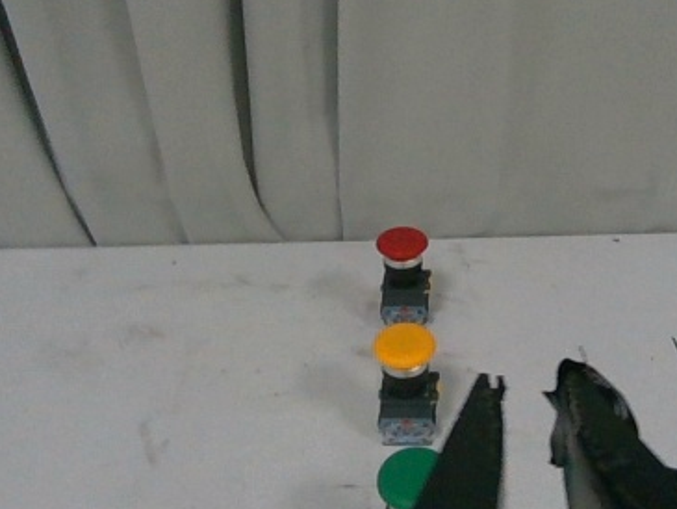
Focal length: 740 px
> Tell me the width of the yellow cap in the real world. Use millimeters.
37 mm
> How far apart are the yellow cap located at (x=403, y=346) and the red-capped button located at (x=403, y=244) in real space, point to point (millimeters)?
115 mm
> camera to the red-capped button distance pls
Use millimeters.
544 mm
